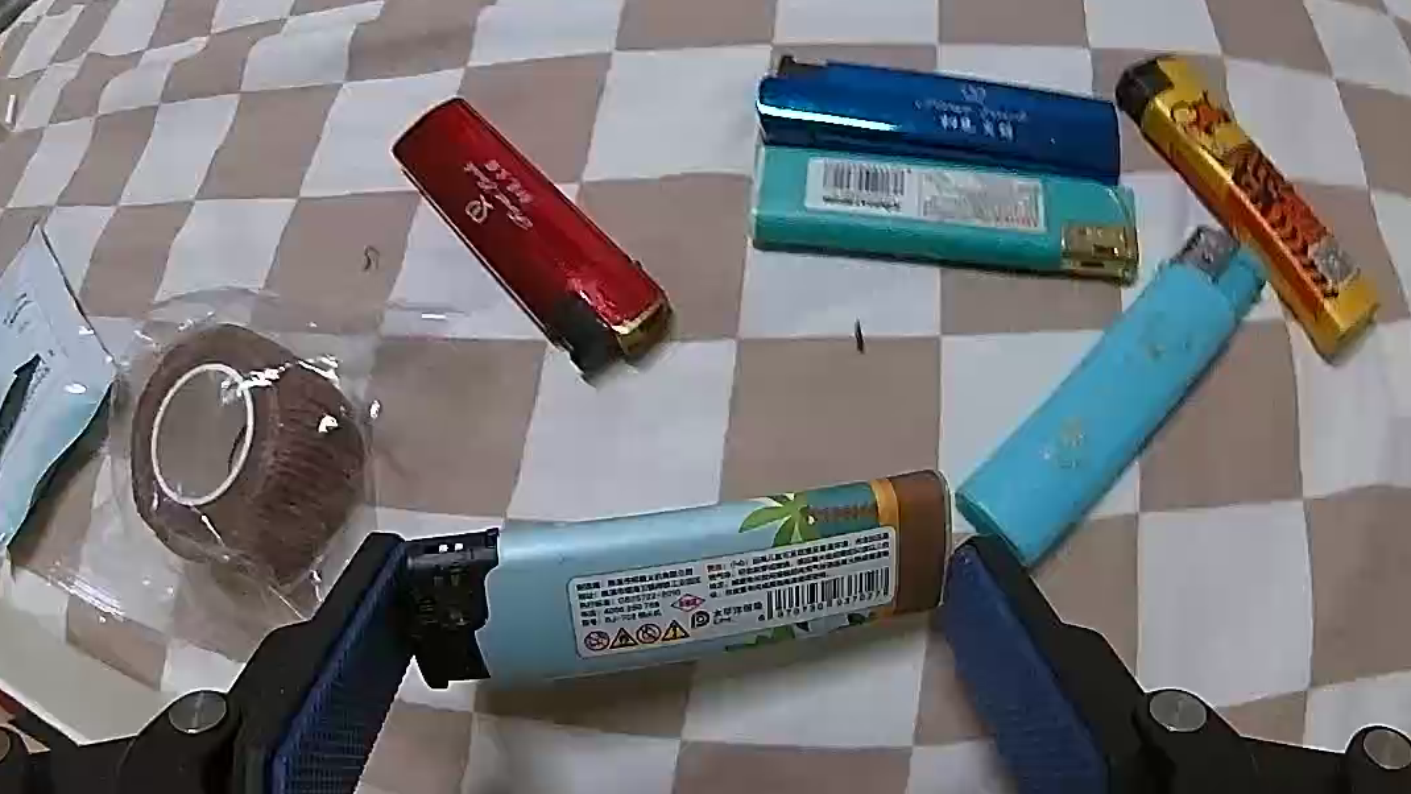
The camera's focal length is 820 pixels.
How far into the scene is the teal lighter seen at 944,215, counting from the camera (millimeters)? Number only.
155
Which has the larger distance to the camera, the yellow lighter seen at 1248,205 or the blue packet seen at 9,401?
blue packet
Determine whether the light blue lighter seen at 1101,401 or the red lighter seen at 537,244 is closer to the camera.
light blue lighter
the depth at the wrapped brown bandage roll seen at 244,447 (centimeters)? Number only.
13.5
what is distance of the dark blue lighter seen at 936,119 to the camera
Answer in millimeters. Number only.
163
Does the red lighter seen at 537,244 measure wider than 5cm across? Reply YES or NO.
NO
